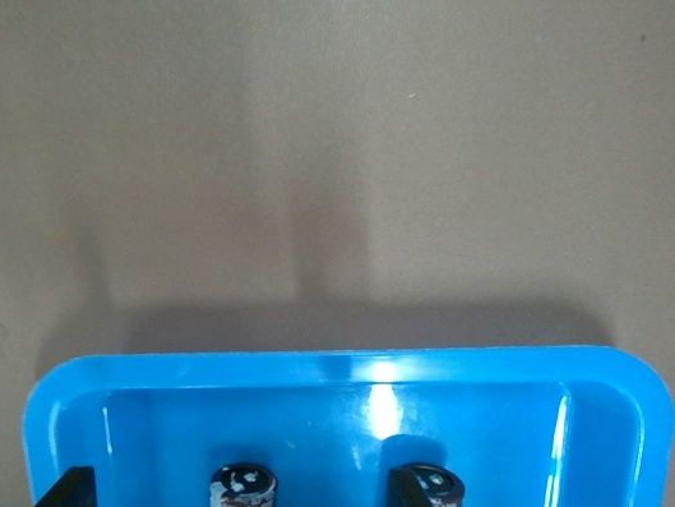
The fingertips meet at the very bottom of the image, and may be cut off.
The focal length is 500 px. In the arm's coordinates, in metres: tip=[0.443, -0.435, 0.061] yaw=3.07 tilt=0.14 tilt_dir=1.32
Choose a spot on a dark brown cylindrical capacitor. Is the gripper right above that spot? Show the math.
Dark brown cylindrical capacitor: pixel (244, 488)
Spot straight below the gripper: (253, 414)
Offset right in the picture ≈ -0.003 m
Offset up in the picture ≈ -0.025 m
Picture right, in the arm's axes = (cos(yaw), sin(yaw)) = (cos(3.07), sin(3.07)) = (-0.997, 0.072)
Picture up, in the arm's axes = (-sin(yaw), cos(yaw)) = (-0.072, -0.997)
Move = offset right · picture right + offset up · picture up = -0.003 · (-0.997, 0.072) + (-0.025) · (-0.072, -0.997) = (0.005, 0.025) m
Goal = tip + move = (0.443, -0.435) + (0.005, 0.025) = (0.448, -0.410) m
Distance to move = √(0.005² + 0.025²) = 0.025 m
Lined up (within 0.02 m)? 0.025 ≥ 0.02, so no
